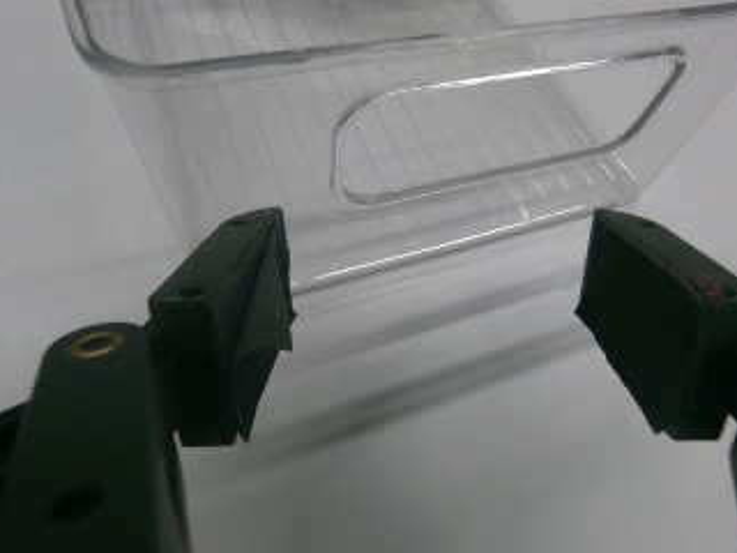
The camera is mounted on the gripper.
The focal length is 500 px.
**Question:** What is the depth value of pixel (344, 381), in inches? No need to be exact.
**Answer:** about 5in

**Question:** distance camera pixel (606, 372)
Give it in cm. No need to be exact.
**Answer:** about 14cm

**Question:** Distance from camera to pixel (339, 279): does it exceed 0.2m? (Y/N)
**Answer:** N

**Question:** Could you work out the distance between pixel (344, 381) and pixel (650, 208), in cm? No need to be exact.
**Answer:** about 13cm

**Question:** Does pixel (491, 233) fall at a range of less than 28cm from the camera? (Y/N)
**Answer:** Y

